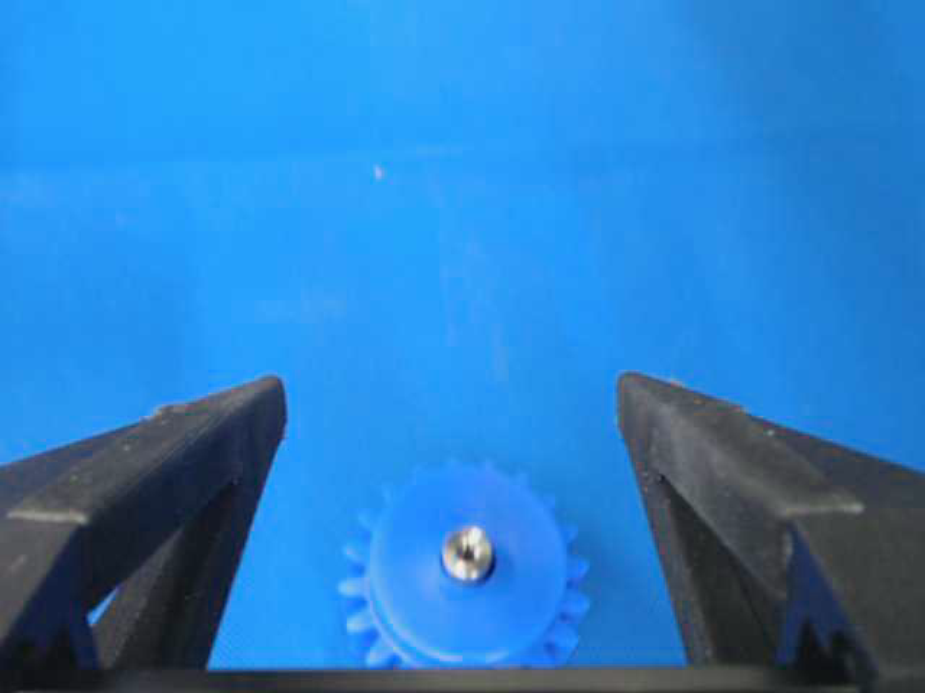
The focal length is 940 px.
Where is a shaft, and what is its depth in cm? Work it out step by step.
Position in the image: (466, 552)
Edge pixels: (456, 531), (480, 579)
Size in pixels = √((480 − 456)² + (579 − 531)²) = 54 px
True size ≈ 1.3 cm
Depth = focal length × true size ÷ size in pixels = 940 × 1.3 ÷ 54 = 22.6 cm
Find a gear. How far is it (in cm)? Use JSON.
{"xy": [432, 605], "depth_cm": 22.0}
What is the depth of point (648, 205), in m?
0.331
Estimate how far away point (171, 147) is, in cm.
33.4
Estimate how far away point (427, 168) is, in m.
0.334
